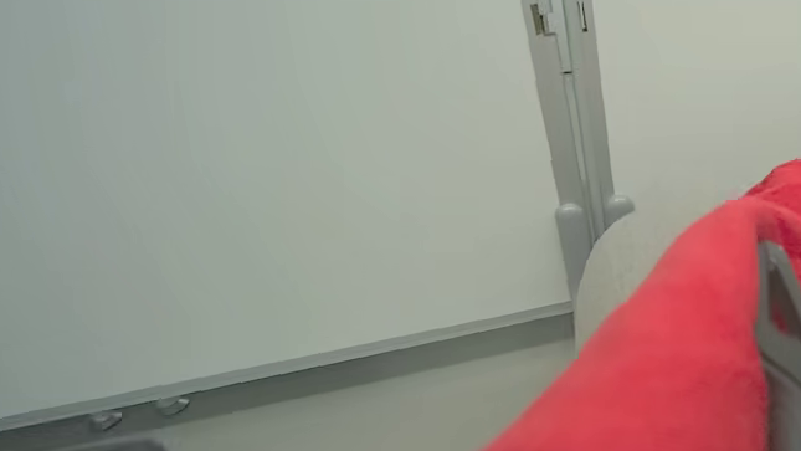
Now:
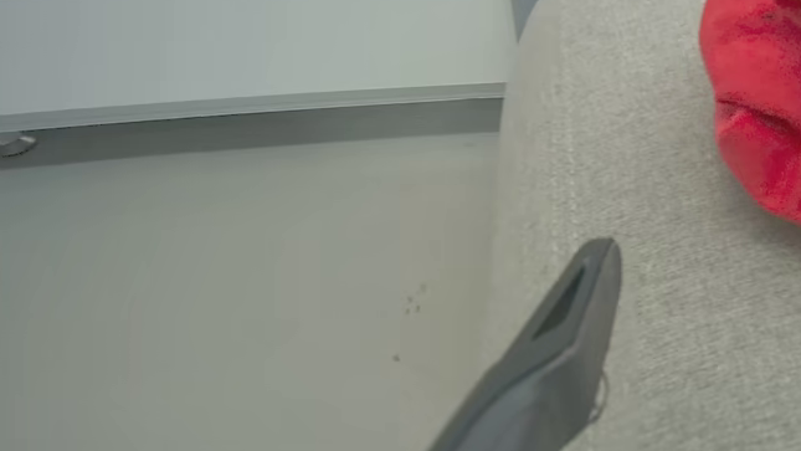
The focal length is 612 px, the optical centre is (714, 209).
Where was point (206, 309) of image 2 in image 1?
out of view
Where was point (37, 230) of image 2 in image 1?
out of view
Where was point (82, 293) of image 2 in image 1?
out of view
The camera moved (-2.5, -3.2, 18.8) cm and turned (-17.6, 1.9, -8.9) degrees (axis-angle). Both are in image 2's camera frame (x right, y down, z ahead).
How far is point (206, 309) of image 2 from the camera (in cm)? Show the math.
Match in image 1: out of view, so can't triangulate
Estimated depth ~ 54.5 cm
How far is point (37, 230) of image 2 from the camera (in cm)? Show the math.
Match in image 1: out of view, so can't triangulate
Estimated depth ~ 59.1 cm
